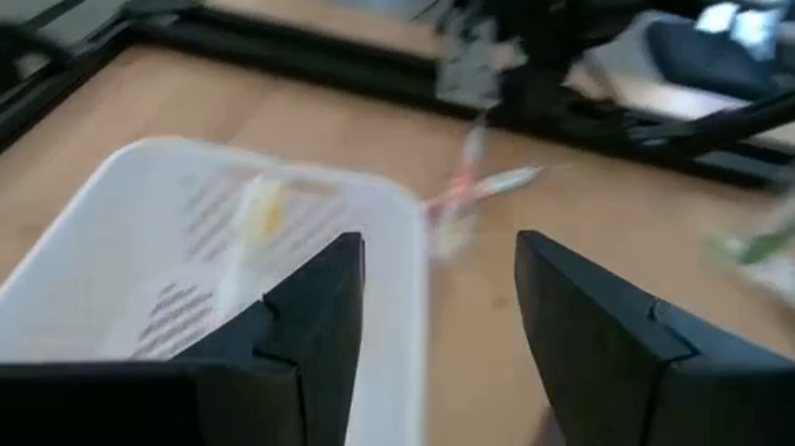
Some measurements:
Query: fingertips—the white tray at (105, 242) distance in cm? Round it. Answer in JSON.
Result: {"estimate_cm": 19}
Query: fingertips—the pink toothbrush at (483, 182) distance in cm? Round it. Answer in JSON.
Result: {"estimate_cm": 30}
